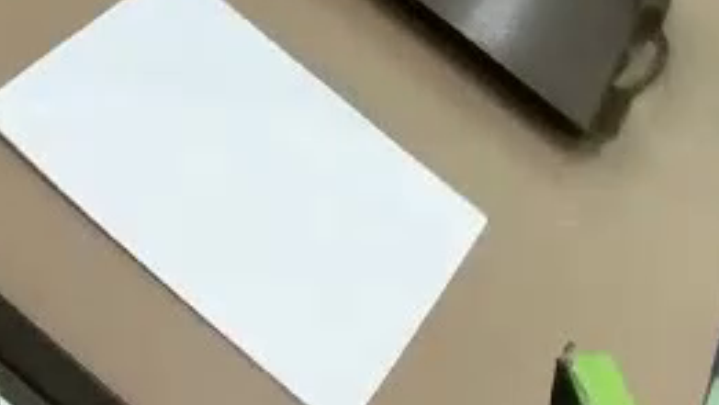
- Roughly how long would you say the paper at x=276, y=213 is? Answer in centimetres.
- 29.3 centimeters
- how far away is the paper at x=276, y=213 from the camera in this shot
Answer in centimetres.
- 63.2 centimeters
